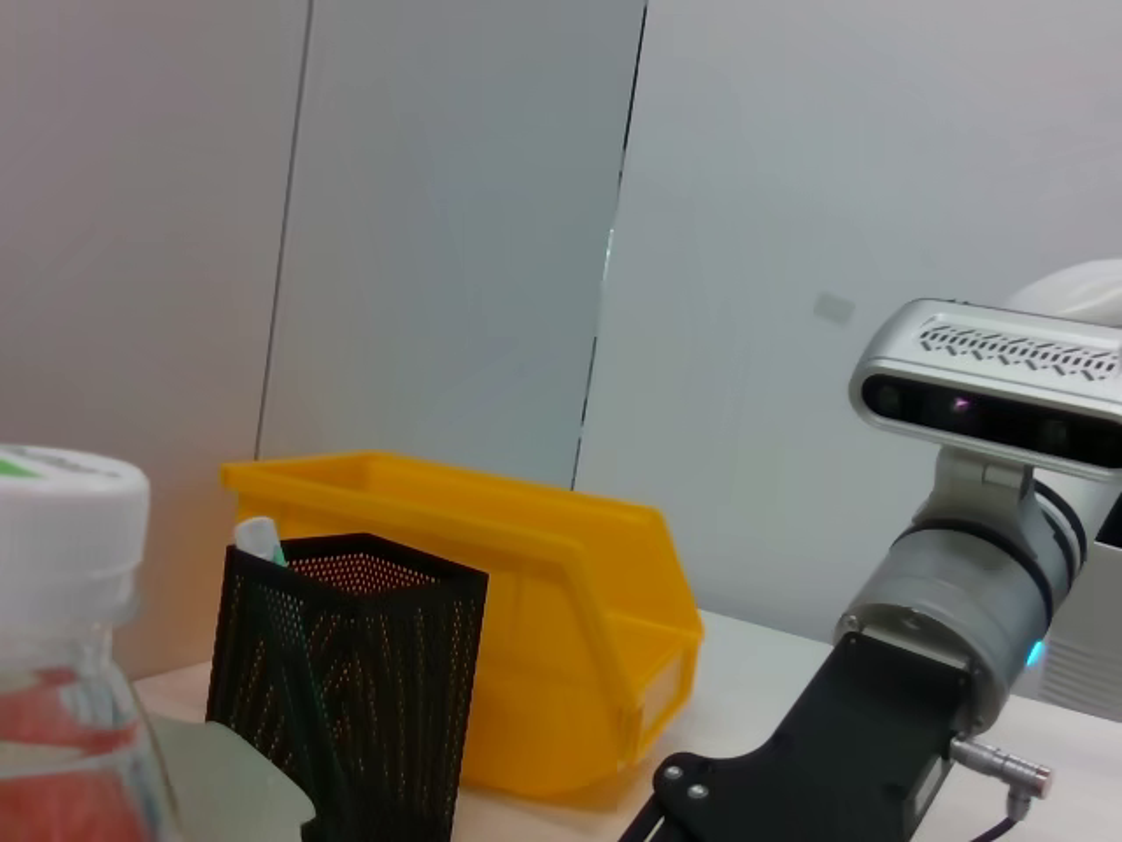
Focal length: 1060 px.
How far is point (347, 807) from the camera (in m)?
0.377
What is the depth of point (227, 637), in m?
0.398
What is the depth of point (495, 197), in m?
0.773
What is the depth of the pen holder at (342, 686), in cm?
39.4
